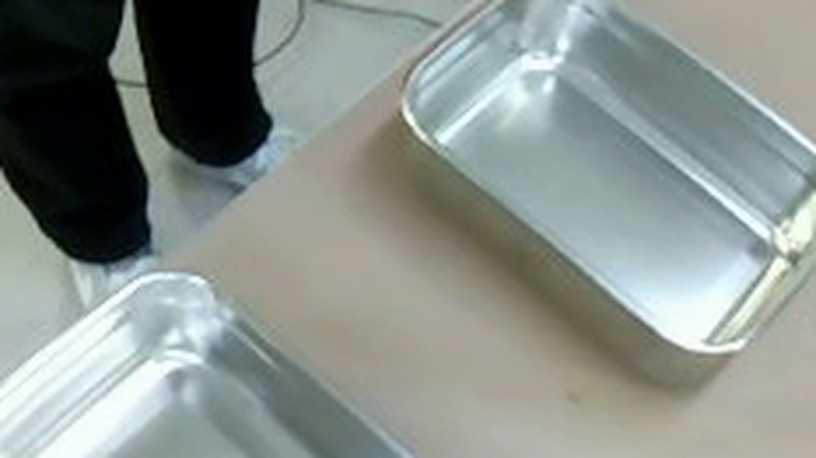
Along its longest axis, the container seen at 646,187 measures 190 mm.
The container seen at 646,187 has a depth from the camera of 584 mm.
